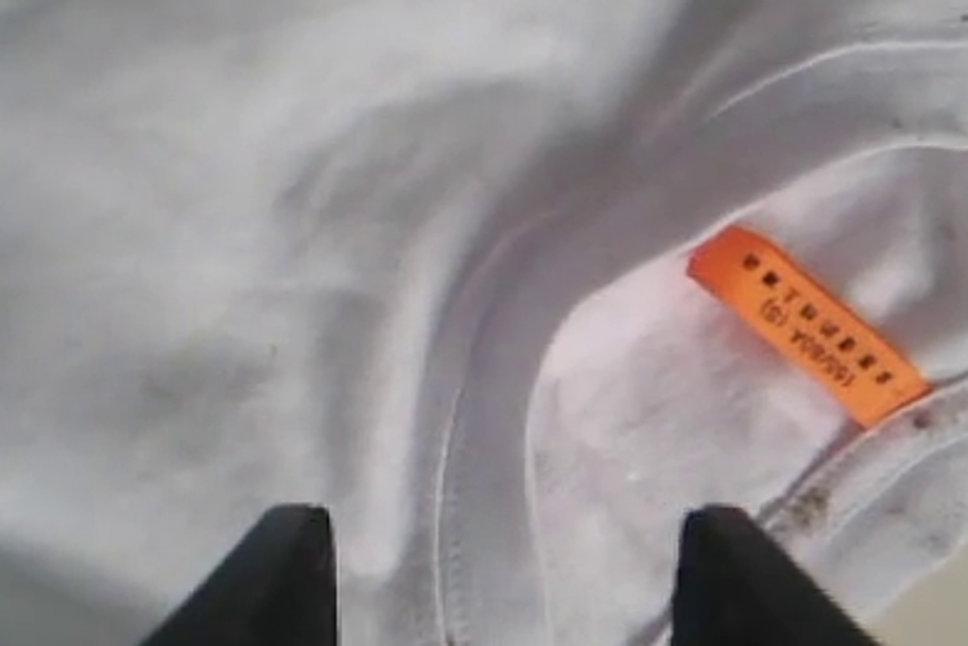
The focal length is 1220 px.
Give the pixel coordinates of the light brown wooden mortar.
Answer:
Light brown wooden mortar not visible
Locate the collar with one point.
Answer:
x=479, y=429
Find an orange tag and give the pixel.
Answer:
x=800, y=325
